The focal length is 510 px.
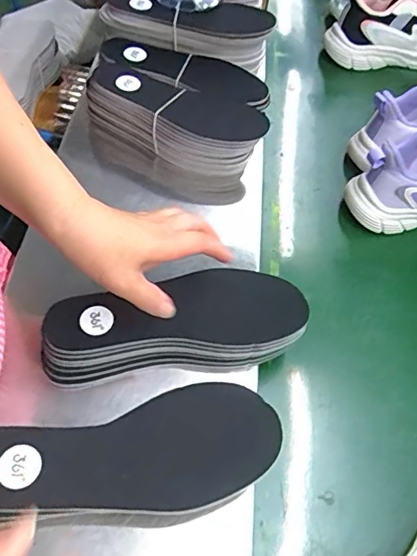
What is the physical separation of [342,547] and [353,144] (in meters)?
0.449

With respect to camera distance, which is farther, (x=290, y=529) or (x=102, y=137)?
(x=102, y=137)

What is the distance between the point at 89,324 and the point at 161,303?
7.9 centimetres

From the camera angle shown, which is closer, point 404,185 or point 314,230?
point 404,185

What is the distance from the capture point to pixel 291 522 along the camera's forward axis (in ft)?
1.357

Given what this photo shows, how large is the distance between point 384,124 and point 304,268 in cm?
20.0

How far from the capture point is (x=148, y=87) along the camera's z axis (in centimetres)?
58.0

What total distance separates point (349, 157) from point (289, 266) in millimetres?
176

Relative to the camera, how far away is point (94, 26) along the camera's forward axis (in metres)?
1.276

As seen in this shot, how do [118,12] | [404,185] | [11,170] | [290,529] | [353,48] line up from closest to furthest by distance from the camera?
[11,170], [290,529], [404,185], [118,12], [353,48]

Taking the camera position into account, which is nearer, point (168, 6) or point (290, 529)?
point (290, 529)

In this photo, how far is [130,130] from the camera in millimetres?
591

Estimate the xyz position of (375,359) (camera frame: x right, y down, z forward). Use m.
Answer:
(0.167, 0.080, 0.504)

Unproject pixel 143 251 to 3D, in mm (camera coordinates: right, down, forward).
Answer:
(-46, -20, 365)

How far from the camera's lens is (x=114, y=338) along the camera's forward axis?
1.410 ft

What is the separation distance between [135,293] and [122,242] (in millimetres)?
40

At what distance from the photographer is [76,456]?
1.220 feet

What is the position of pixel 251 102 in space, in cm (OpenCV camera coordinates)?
(5.0, -20.7, 58.1)

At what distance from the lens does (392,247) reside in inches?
23.01

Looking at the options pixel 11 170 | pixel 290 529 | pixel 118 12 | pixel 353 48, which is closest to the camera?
pixel 11 170

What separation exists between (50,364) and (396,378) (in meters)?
0.320

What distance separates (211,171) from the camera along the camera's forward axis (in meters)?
0.576

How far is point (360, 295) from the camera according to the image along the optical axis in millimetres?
540
